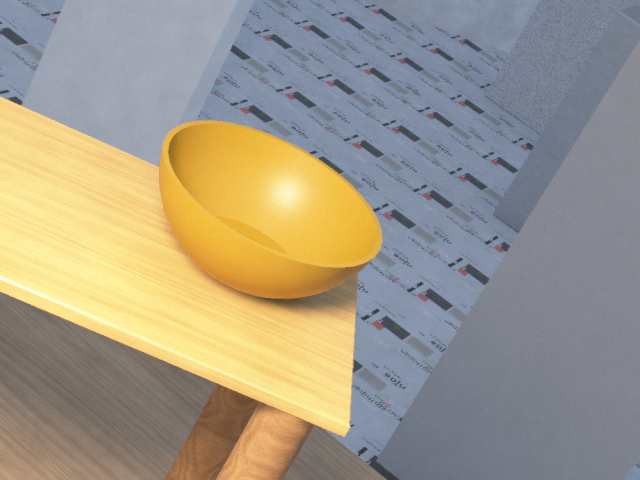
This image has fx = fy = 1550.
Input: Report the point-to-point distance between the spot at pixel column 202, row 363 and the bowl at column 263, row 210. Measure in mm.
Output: 141 mm
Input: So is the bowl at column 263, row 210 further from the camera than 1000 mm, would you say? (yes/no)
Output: No
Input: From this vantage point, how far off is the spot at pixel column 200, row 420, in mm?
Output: 897 mm
